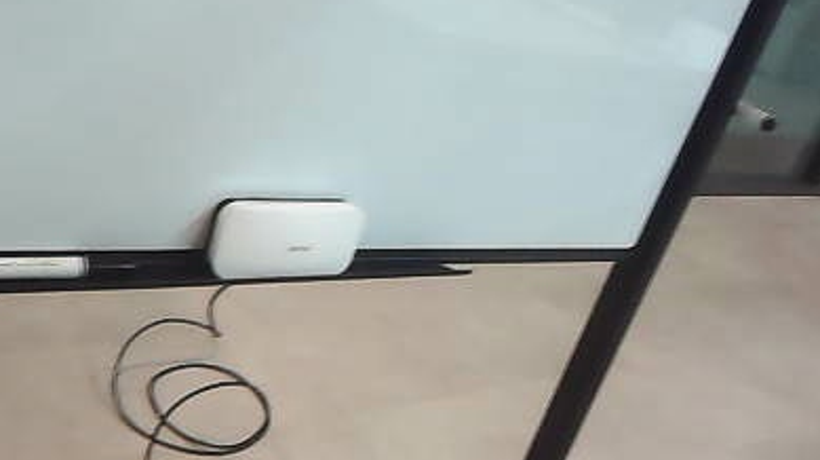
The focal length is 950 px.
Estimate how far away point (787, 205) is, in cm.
433.2
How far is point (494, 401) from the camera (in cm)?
202.8
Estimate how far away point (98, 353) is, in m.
1.792
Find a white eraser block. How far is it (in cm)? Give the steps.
Location: (260, 237)
Edge pixels: (286, 201), (286, 277)
Span in pixels = 277 - 201 = 76 px
Actual span ≈ 6.2 cm
Depth = focal length × actual span / span in pixels = 950 × 6.2 / 76 = 77.5 cm
